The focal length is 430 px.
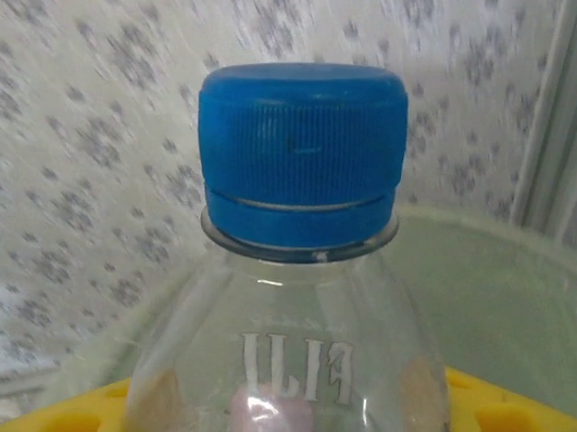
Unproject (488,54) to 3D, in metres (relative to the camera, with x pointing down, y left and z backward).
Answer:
(-0.142, -0.175, -0.378)

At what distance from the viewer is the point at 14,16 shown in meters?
0.308

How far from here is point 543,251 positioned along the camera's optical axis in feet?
0.718

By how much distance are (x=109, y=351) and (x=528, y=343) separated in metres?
0.231

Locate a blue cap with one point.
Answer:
[301, 154]

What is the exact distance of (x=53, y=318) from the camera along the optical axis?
51.0 centimetres

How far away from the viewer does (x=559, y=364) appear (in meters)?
0.224

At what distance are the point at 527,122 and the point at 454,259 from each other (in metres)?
0.250

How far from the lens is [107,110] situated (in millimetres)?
360

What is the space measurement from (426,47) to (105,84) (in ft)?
0.886

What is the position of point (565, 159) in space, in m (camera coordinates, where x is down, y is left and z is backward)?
(-0.056, -0.274, -0.423)

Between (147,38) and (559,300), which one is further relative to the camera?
(147,38)

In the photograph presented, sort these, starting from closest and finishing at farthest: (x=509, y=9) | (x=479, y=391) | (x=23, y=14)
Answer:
(x=479, y=391) < (x=23, y=14) < (x=509, y=9)

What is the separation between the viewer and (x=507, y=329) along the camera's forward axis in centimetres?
25.2

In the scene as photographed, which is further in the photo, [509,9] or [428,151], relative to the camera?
[428,151]

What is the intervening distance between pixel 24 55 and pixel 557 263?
0.386 metres

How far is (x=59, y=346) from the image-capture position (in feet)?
1.785

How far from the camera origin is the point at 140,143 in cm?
38.4
